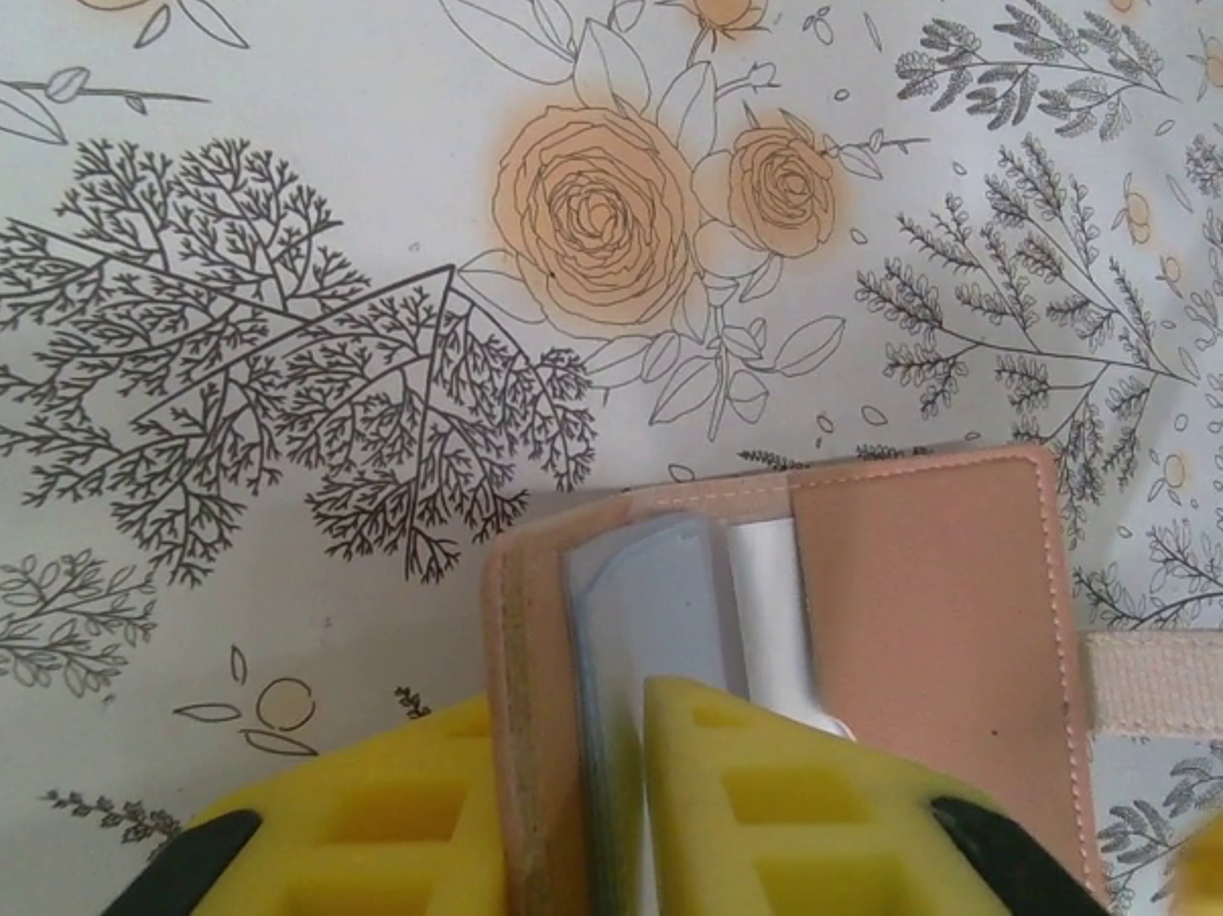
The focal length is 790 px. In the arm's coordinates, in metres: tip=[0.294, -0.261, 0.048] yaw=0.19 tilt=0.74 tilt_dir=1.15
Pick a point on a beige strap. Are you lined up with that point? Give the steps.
Beige strap: at (1152, 681)
Going straight down, the gripper lands at: (500, 679)
Error right in the picture ≈ 0.105 m
Error up in the picture ≈ -0.005 m
Picture right, in the arm's axes = (cos(yaw), sin(yaw)) = (cos(0.19), sin(0.19)) = (0.982, 0.189)
Picture up, in the arm's axes = (-sin(yaw), cos(yaw)) = (-0.189, 0.982)
Move = error right * picture right + error up * picture up = 0.105 * (0.982, 0.189) + (-0.005) * (-0.189, 0.982) = (0.104, 0.015) m
Goal = tip + move = (0.294, -0.261) + (0.104, 0.015) = (0.398, -0.246) m
Distance to move = sqrt(0.104^2 + 0.015^2) = 0.105 m
Lined up (within 0.02 m)? 0.105 >= 0.02, so no
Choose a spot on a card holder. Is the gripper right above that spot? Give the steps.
Card holder: at (935, 571)
Going straight down, the gripper lands at: (500, 679)
Error right in the picture ≈ 0.068 m
Error up in the picture ≈ 0.014 m
Picture right, in the arm's axes = (cos(yaw), sin(yaw)) = (cos(0.19), sin(0.19)) = (0.982, 0.189)
Picture up, in the arm's axes = (-sin(yaw), cos(yaw)) = (-0.189, 0.982)
Move = error right * picture right + error up * picture up = 0.068 * (0.982, 0.189) + 0.014 * (-0.189, 0.982) = (0.064, 0.027) m
Goal = tip + move = (0.294, -0.261) + (0.064, 0.027) = (0.358, -0.234) m
Distance to move = sqrt(0.064^2 + 0.027^2) = 0.069 m
Lined up (within 0.02 m)? 0.069 >= 0.02, so no
